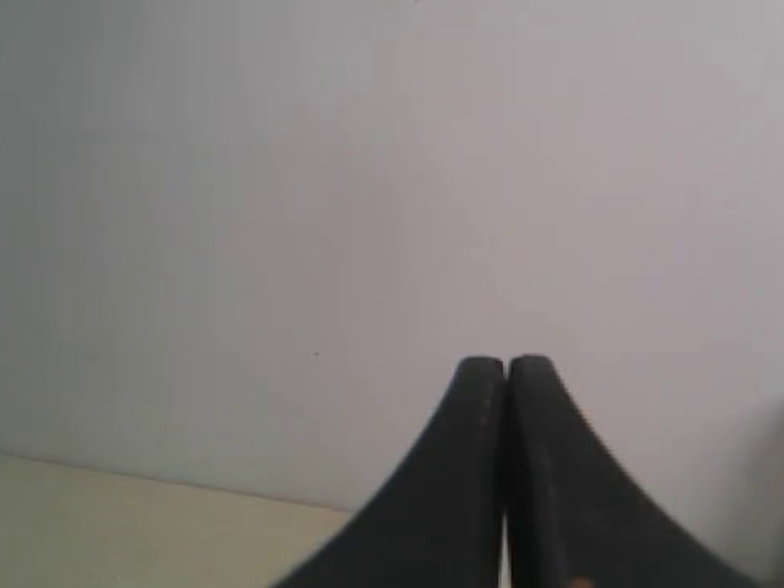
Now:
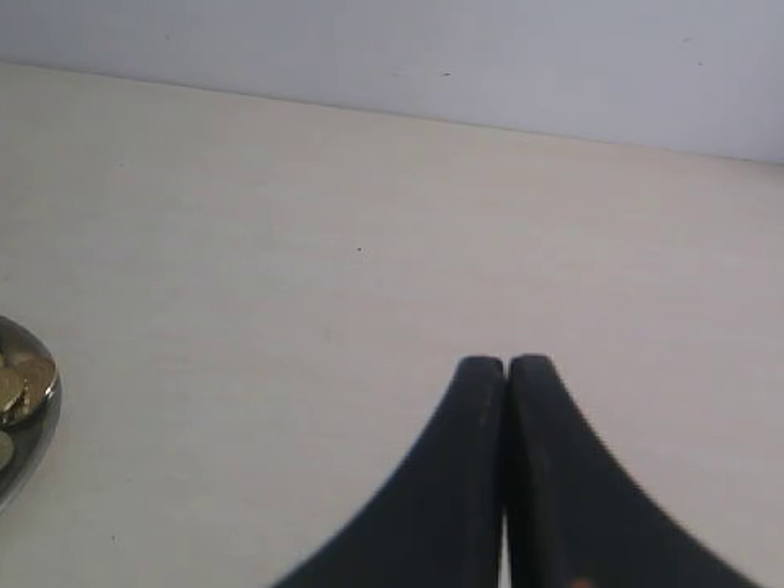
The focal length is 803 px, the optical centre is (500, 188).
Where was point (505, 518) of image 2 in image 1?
on the gripper
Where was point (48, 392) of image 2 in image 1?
out of view
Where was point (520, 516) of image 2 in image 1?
on the gripper
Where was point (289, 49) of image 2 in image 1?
[265, 455]
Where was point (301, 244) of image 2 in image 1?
out of view
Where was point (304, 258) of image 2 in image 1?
out of view
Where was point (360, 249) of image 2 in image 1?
out of view
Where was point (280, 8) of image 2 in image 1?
[261, 423]
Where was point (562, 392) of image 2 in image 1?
on the gripper
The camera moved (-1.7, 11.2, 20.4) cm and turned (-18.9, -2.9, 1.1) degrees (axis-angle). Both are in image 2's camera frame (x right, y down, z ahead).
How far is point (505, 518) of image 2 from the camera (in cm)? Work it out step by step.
Match in image 1: it moves with the camera, so can't triangulate
Depth by eye ≈ 10.3 cm
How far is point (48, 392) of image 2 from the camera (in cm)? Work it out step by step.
Match in image 1: out of view, so can't triangulate
Depth by eye ≈ 35.8 cm
